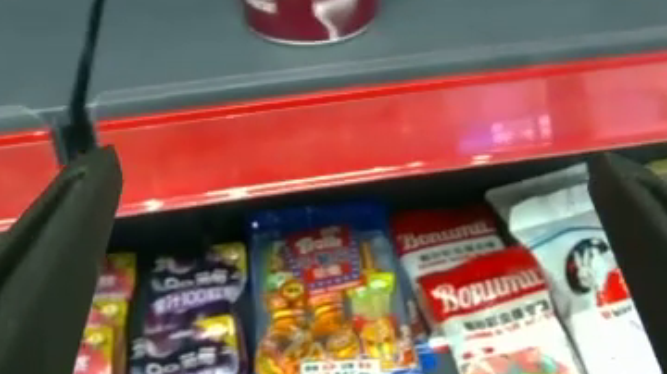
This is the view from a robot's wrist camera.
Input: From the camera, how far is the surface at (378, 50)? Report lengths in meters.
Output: 0.268 m
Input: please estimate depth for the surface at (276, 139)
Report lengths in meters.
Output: 0.251 m
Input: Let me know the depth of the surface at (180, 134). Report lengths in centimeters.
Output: 24.4 cm
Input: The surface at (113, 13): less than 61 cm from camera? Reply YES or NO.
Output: YES
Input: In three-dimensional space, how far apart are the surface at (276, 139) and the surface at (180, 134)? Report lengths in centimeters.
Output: 3.9 cm
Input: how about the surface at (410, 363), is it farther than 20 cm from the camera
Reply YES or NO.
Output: YES
